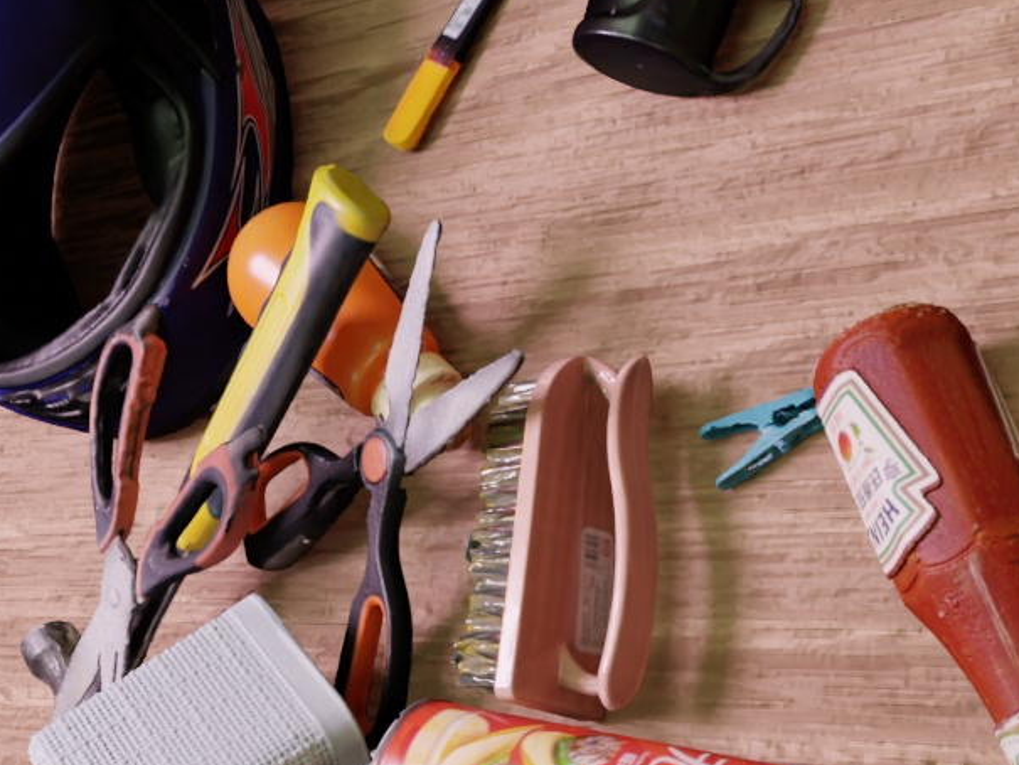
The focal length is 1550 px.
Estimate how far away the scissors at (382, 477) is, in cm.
65.5
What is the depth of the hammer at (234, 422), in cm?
69.5
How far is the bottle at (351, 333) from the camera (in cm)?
70.5
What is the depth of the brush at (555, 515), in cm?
61.5
